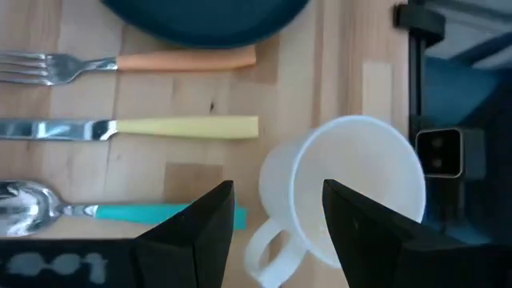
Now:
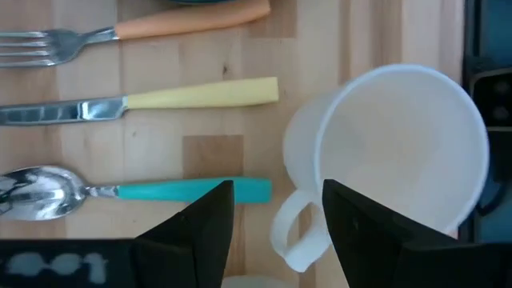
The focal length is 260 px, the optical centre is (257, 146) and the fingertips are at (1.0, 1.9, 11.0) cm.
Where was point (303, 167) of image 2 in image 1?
[278, 195]
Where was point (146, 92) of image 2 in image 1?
[137, 118]
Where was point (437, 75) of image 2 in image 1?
[386, 127]
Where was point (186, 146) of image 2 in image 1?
[168, 171]
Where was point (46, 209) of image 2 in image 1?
[21, 224]
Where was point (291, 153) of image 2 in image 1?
[267, 183]
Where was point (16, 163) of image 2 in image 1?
out of view
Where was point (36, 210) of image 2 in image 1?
[9, 225]
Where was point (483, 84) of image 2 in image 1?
[424, 140]
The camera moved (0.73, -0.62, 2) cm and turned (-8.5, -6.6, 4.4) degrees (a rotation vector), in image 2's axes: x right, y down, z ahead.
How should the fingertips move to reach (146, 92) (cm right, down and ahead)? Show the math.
In image 1: (137, 118)
Lens distortion: small
Without the rotation = (137, 118) rotated by (8.5, 6.6, -4.4) degrees = (166, 88)
Parallax in x = 166 - 146 = 20 px
Pixels from centre = 166 - 257 = -91 px
Depth = (focal length · move right - pixels from centre · move ahead) / parallax = (260 · 0.73 - (-91) · 2) / 20 = (189.8 - (-182)) / 20 = 371.8 / 20 = 18.6 cm
Right of the camera = (x - centre x) · depth / focal length = (146 - 257) · 18.6 / 260 = -7.9 cm
Down from the camera = (y - centre y) · depth / focal length = (92 - 146) · 18.6 / 260 = -3.9 cm
From the fingertips = (right, down, depth) - fingertips = (-7.9, -3.9, 18.6) - (1.0, 1.9, 11.0) = (-8.9, -5.8, 7.6) cm
Would the fingertips close on that exact spot? no
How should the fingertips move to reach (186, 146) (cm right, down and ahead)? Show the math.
In image 1: (168, 171)
Lens distortion: small
Without the rotation = (168, 171) rotated by (8.5, 6.6, -4.4) degrees = (201, 138)
Parallax in x = 201 - 186 = 15 px
Pixels from centre = 201 - 257 = -56 px
Depth = (focal length · move right - pixels from centre · move ahead) / parallax = (260 · 0.73 - (-56) · 2) / 15 = (189.8 - (-112)) / 15 = 301.8 / 15 = 20.1 cm
Right of the camera = (x - centre x) · depth / focal length = (186 - 257) · 20.1 / 260 = -5.5 cm
Down from the camera = (y - centre y) · depth / focal length = (146 - 146) · 20.1 / 260 = 0.0 cm
From the fingertips = (right, down, depth) - fingertips = (-5.5, 0.0, 20.1) - (1.0, 1.9, 11.0) = (-6.5, -1.9, 9.1) cm
Would the fingertips close on that exact spot? no
